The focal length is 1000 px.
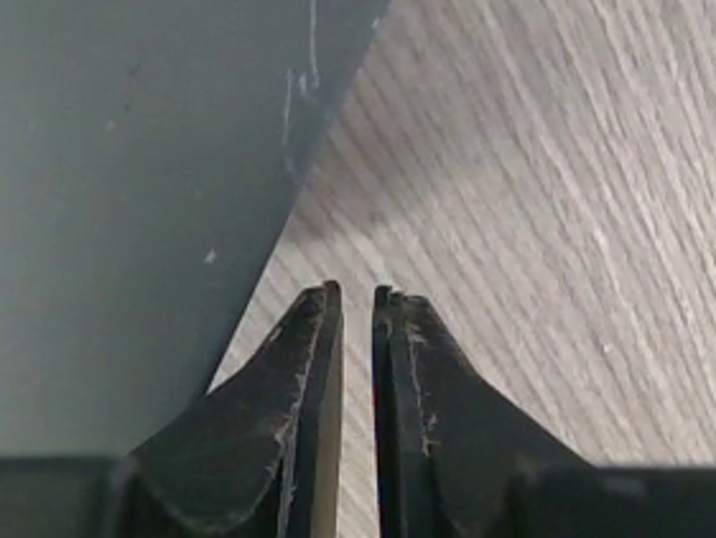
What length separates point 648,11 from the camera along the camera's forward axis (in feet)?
0.512

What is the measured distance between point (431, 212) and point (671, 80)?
4.6 centimetres

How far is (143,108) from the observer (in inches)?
3.90

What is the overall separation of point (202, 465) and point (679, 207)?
4.85 inches

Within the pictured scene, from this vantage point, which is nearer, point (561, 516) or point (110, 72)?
point (561, 516)

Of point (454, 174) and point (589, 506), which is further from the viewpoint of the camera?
point (454, 174)

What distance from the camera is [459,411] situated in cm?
9.6

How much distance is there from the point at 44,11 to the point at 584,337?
12.9 cm

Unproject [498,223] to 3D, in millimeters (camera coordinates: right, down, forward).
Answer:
(24, -8, 172)

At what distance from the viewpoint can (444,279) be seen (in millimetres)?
176

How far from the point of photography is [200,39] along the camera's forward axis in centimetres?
9.6

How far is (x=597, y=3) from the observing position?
15.3cm

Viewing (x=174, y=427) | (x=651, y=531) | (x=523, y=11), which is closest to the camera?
(x=651, y=531)

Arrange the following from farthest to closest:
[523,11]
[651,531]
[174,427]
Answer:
1. [523,11]
2. [174,427]
3. [651,531]

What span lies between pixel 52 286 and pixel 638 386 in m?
0.131

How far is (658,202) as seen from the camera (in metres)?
0.178

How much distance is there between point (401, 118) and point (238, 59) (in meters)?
0.061

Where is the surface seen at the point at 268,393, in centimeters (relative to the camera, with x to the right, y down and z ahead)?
(-0.9, 1.2, 10.1)

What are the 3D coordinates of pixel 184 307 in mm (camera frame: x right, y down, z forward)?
(-20, 4, 115)

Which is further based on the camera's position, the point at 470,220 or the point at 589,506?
the point at 470,220

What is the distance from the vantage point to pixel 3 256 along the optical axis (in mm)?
106

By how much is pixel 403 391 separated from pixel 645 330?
0.101m

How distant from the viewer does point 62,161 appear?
101 millimetres
